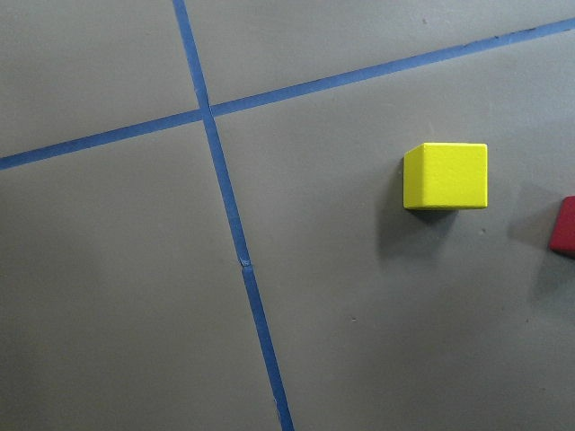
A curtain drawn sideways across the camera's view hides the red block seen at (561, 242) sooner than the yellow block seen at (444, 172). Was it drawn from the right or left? right
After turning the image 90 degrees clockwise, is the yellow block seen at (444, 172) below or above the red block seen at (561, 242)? above
